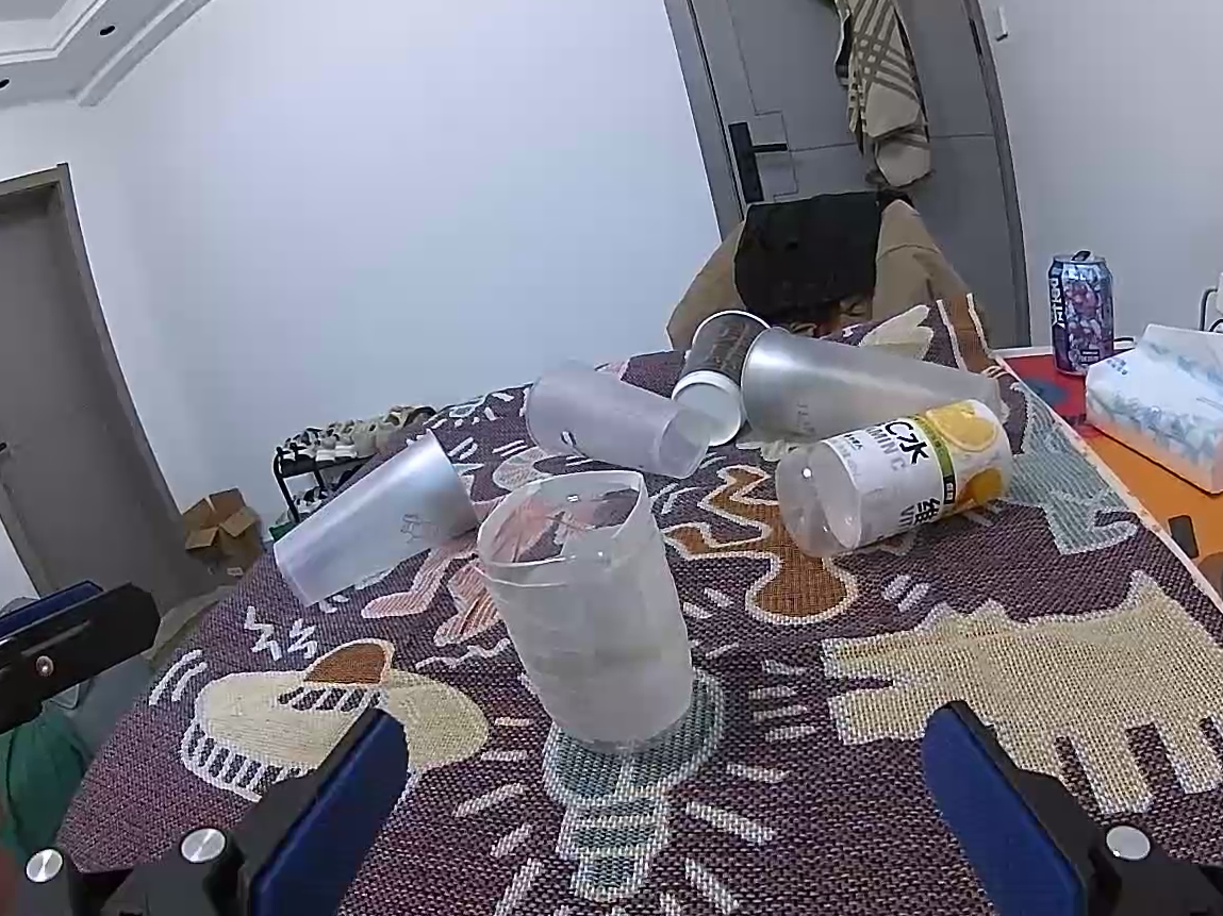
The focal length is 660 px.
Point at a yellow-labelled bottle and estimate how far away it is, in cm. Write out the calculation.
Position in the image: (896, 473)
Edge pixels: (880, 423), (910, 530)
Size in pixels = √((910 - 880)² + (530 - 423)²) = 111 px
Real size ≈ 6.1 cm
Distance from the camera = focal length × real size / size in pixels = 660 × 6.1 / 111 = 36.3 cm
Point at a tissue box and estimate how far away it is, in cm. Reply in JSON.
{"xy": [1184, 420], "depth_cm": 32.3}
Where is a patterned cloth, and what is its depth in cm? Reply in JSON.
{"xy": [769, 856], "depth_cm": 20.7}
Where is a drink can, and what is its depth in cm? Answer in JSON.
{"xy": [1081, 314], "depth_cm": 49.4}
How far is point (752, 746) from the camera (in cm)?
25.6
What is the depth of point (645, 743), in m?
0.272
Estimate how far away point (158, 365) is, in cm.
210.7
